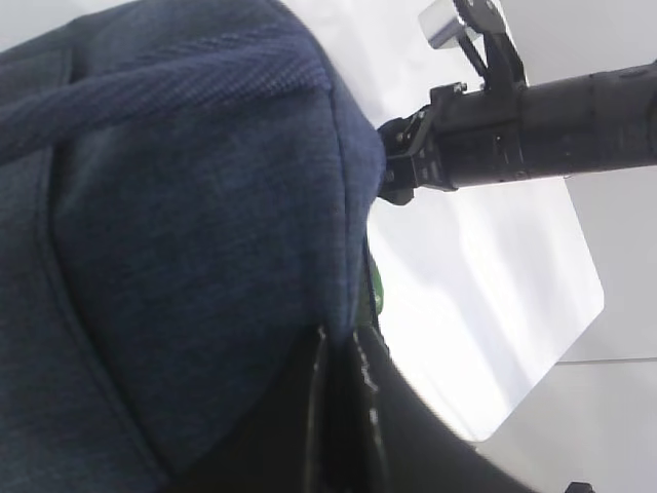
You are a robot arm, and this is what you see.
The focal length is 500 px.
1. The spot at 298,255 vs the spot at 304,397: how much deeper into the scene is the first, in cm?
Looks like 3.3 centimeters.
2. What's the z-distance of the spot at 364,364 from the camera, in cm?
It's about 9.2 centimeters away.
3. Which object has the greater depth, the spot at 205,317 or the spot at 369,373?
It would be the spot at 205,317.
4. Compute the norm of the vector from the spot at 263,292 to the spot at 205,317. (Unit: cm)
Roughly 1.5 centimeters.
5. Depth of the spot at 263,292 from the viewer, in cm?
Looks like 11.4 centimeters.
